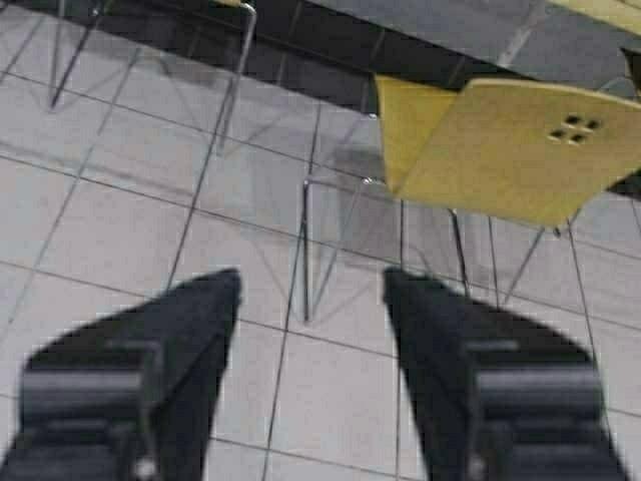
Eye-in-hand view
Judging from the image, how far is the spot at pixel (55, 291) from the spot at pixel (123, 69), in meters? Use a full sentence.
From the spot at pixel (55, 291) to the spot at pixel (123, 69) it is 0.75 m.
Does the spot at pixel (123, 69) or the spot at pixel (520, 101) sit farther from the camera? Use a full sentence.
Comparing the spot at pixel (520, 101) and the spot at pixel (123, 69), the more distant object is the spot at pixel (123, 69).
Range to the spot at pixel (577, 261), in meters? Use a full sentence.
The distance between the camera and the spot at pixel (577, 261) comes out to 2.00 m.
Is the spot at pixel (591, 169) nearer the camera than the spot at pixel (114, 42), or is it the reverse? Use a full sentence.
Between the spot at pixel (591, 169) and the spot at pixel (114, 42), the lens is nearest to the spot at pixel (591, 169).
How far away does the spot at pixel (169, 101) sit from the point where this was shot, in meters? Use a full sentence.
The spot at pixel (169, 101) has a depth from the camera of 1.87 m.
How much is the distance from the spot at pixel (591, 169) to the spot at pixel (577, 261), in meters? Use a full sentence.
Taking depth into account, the spot at pixel (591, 169) and the spot at pixel (577, 261) are 0.90 m apart.
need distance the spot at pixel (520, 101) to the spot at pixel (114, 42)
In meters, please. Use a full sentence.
The real-world distance between the spot at pixel (520, 101) and the spot at pixel (114, 42) is approximately 1.36 m.
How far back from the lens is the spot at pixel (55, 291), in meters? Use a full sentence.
From the lens, the spot at pixel (55, 291) is about 1.45 m away.
